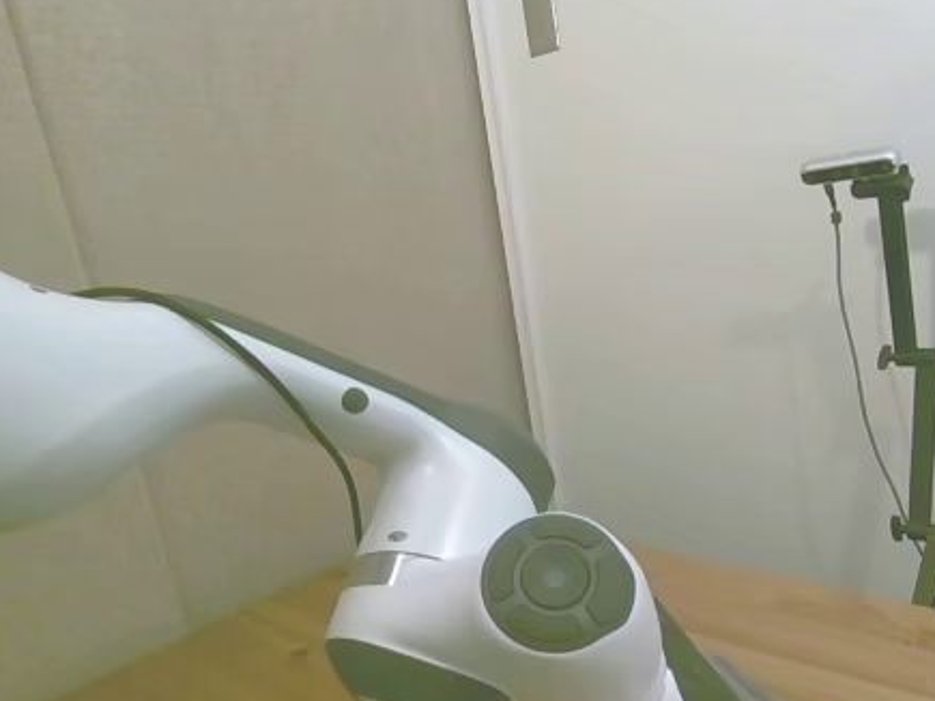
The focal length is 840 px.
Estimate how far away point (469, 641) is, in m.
0.398
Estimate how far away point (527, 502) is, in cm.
48.4
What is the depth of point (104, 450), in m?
0.355
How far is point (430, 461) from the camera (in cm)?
47.1
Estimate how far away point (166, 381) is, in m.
0.377
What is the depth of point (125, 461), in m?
0.370
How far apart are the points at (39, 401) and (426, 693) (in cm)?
21.4
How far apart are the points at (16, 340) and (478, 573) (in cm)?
21.3
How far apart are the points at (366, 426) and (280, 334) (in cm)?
6.7
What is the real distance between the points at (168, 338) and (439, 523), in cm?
16.0
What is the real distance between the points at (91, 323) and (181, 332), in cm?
3.9
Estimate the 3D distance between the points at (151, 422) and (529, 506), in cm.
20.2
